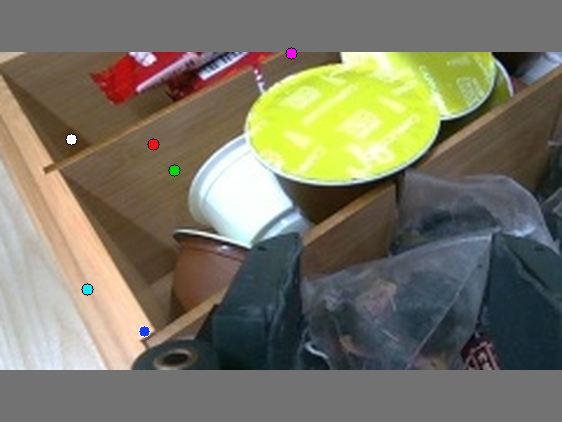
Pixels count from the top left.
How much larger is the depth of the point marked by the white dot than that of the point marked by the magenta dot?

approximately 2 in

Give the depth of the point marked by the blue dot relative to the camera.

approximately 5 in

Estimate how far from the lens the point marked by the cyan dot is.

approximately 5 in

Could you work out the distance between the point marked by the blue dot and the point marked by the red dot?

approximately 3 in

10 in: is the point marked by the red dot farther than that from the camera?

no

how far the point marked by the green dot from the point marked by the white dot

approximately 3 in

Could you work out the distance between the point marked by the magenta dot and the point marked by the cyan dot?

approximately 4 in

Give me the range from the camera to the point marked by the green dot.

approximately 7 in

